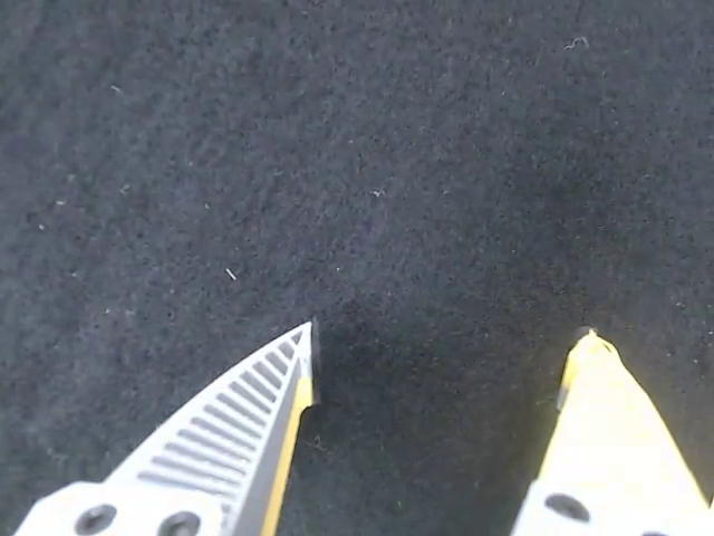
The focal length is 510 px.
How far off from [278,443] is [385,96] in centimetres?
9.6

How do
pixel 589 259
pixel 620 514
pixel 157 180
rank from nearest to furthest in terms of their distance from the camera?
1. pixel 620 514
2. pixel 157 180
3. pixel 589 259

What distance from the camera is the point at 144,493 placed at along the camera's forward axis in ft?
0.238

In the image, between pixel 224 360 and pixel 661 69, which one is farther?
pixel 661 69

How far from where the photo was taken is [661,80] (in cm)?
15.7

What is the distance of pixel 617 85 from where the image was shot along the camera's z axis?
154 mm

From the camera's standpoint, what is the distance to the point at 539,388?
0.491 feet

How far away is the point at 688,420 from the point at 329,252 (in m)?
0.124

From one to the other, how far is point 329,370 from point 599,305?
8.4 centimetres

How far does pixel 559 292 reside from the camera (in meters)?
0.151

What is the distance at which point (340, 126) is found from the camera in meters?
0.140

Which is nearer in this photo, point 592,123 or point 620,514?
point 620,514

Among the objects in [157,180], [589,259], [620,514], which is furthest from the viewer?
[589,259]

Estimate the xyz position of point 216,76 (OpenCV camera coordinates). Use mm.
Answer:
(-34, -49, 134)

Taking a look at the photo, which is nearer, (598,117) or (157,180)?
(157,180)

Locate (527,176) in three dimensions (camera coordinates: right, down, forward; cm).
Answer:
(5.3, -2.5, 15.0)

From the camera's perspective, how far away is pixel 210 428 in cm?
9.1

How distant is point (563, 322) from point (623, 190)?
4.4 cm

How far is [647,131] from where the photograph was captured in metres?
0.156

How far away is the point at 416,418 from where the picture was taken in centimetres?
14.3

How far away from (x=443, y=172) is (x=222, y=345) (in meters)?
0.078

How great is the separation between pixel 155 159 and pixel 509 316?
0.351 ft

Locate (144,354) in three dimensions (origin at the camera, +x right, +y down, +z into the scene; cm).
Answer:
(-5.1, 2.4, 13.0)
